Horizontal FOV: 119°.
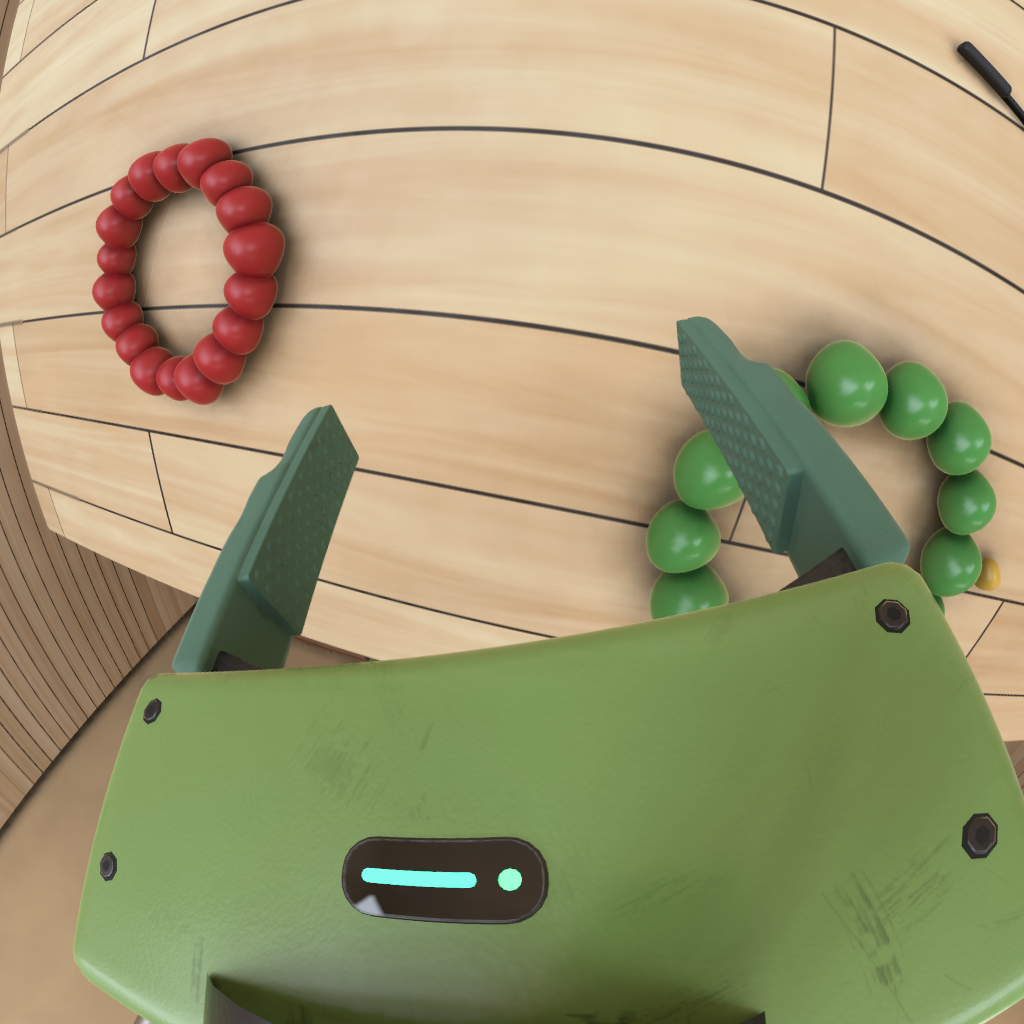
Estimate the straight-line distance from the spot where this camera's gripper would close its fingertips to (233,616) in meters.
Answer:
0.10

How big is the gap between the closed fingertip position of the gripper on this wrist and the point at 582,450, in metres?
0.10

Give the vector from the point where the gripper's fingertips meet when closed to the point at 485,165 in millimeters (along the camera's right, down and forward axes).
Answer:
(-9, -115, 37)

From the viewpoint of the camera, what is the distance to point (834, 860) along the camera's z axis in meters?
0.03

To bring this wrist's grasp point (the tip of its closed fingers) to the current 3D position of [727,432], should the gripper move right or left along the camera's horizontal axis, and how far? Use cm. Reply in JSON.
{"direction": "right", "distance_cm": 5.1}

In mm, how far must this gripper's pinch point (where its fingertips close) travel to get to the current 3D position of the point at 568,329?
86

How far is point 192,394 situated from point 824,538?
291mm

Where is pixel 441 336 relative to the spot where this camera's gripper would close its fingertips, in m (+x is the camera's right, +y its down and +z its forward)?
(-0.031, -0.047, 0.080)

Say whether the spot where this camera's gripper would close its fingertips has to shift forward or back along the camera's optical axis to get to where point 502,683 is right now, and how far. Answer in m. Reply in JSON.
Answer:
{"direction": "back", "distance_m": 0.094}

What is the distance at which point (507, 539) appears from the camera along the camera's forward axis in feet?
0.88

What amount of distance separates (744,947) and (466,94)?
0.26m

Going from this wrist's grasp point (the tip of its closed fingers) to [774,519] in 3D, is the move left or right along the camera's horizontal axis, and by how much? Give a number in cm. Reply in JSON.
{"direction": "right", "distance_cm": 5.2}

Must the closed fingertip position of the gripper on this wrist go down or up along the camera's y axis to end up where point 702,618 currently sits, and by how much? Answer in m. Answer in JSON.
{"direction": "down", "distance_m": 0.047}

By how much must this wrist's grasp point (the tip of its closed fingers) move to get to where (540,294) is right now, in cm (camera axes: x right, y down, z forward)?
(1.5, -6.0, 6.2)

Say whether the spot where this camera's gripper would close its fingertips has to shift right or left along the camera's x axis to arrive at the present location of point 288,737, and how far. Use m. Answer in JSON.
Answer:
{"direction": "left", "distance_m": 0.023}

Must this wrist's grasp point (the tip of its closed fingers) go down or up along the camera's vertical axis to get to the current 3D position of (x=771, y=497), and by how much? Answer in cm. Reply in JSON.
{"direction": "down", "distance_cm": 3.3}

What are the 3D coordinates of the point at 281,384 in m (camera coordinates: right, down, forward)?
(-0.130, -0.072, 0.251)

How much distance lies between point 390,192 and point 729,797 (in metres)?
0.24

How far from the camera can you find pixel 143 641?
1304mm

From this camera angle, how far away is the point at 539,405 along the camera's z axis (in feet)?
0.75
